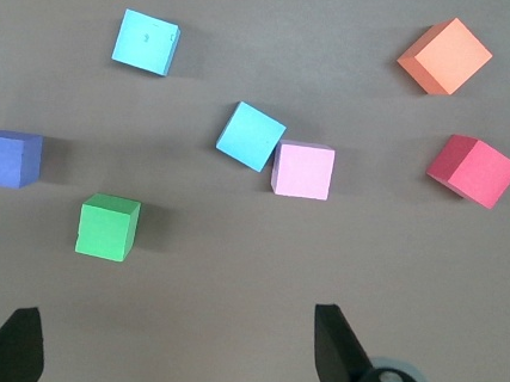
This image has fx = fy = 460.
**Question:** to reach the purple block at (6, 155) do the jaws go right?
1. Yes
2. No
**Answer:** 2

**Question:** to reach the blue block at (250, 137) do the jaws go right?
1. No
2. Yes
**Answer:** 2

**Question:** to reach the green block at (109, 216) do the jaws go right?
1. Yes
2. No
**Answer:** 2

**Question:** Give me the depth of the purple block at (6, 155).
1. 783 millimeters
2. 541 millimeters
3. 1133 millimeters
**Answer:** 2

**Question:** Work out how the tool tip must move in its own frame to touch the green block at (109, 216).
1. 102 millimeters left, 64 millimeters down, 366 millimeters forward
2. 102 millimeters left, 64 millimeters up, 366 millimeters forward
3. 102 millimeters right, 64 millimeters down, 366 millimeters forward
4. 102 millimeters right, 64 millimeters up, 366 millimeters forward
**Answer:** 1

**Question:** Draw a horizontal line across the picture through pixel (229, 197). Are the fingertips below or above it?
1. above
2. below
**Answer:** 2

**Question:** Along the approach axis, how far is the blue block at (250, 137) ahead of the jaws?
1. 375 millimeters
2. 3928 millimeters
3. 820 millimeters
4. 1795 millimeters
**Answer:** 1

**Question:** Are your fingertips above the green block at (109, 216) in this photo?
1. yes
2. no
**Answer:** 2

